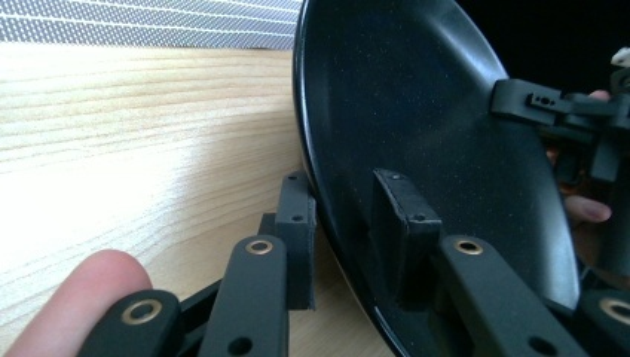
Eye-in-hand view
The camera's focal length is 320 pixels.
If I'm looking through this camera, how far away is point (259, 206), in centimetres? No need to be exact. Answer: approximately 16 centimetres
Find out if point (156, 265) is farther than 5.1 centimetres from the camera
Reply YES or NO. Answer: YES
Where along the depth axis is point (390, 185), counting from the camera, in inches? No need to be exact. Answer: approximately 4 inches
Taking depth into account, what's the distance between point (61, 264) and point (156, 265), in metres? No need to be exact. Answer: approximately 0.03 metres
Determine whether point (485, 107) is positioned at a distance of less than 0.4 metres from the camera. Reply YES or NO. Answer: YES
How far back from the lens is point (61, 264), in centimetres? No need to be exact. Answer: approximately 11 centimetres
